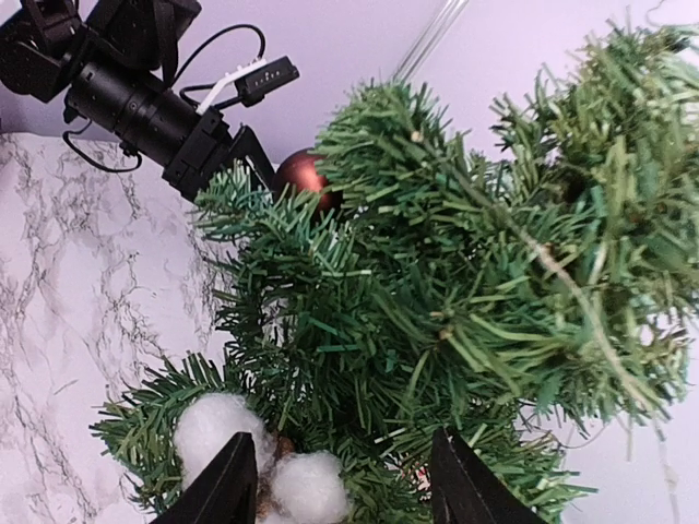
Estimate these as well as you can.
depth of pixel (x=217, y=151): 24.6 cm.
pixel (x=202, y=353) depth from viewpoint: 37.7 cm.
pixel (x=145, y=299) → pixel (x=217, y=151) length: 22.7 cm.
